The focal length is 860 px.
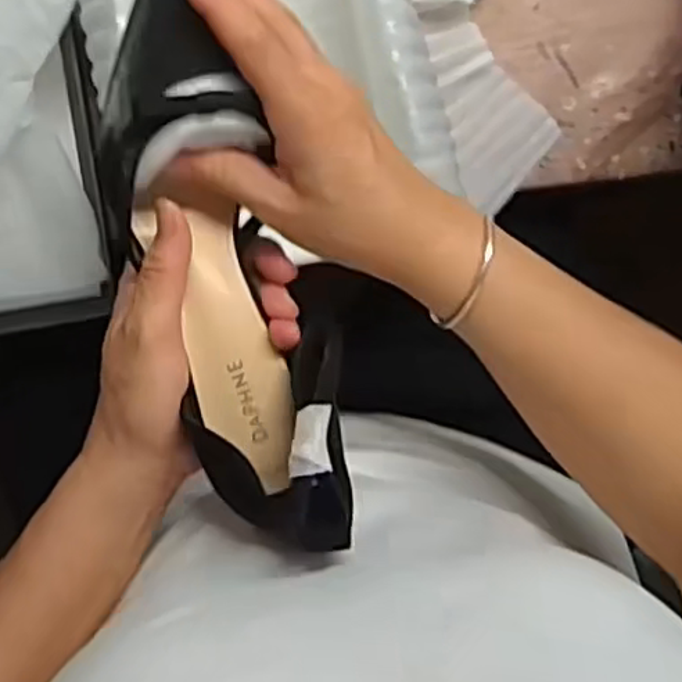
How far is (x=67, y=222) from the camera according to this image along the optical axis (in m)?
0.51

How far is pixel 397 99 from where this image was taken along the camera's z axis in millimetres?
466

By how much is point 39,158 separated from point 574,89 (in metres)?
0.36

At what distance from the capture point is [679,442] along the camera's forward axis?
1.263 feet

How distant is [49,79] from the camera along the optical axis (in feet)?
1.66

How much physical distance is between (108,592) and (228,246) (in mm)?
164

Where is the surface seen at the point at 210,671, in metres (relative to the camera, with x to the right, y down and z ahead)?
(-0.046, 0.111, 0.305)

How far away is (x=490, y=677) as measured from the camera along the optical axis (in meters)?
0.29

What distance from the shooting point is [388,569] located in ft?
1.15

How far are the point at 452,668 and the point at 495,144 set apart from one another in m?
0.37

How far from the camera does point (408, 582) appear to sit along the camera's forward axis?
34.1cm

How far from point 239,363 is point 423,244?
0.10 metres

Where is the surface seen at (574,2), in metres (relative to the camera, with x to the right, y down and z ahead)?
(0.156, -0.230, 0.584)

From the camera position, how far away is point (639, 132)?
1.951 ft

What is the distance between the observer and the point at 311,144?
34.5cm

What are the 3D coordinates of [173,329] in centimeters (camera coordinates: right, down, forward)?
(-7.2, -0.6, 36.5)
